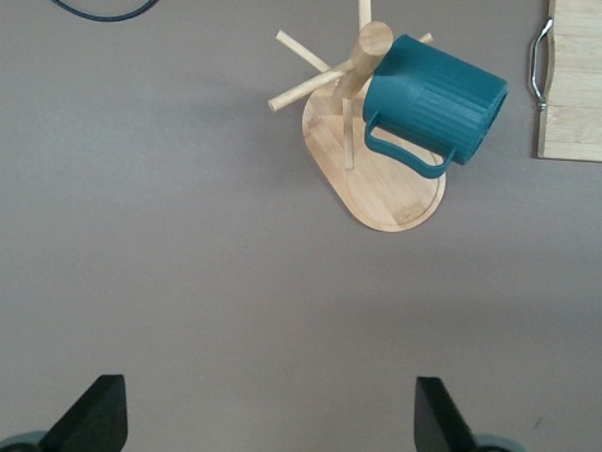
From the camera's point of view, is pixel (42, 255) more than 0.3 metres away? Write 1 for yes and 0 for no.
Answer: 1
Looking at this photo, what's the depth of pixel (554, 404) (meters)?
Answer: ~0.669 metres
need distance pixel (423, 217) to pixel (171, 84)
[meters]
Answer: ~0.367 metres
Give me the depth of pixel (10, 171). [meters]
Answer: ~0.628 metres
